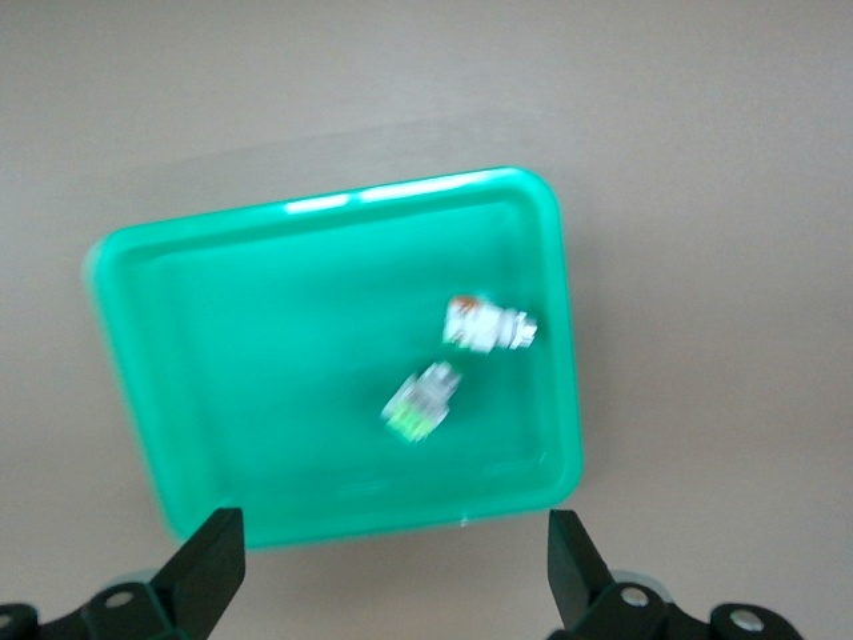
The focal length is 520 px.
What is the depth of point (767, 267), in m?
0.39
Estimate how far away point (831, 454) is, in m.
0.43
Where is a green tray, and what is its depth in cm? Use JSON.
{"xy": [264, 326], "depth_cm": 40.0}
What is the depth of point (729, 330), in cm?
40.3
